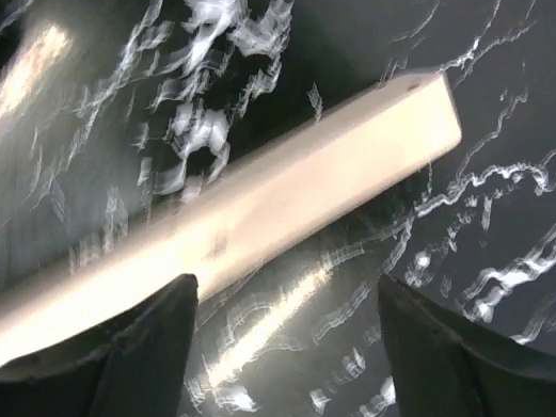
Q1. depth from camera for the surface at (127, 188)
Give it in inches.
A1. ~7.7 in

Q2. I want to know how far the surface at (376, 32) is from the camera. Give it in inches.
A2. ~7.7 in

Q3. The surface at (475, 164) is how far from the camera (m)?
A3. ~0.222 m

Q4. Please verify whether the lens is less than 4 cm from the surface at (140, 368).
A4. no

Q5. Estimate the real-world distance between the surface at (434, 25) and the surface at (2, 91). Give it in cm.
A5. ~19.4 cm

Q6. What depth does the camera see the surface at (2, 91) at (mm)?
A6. ~178 mm

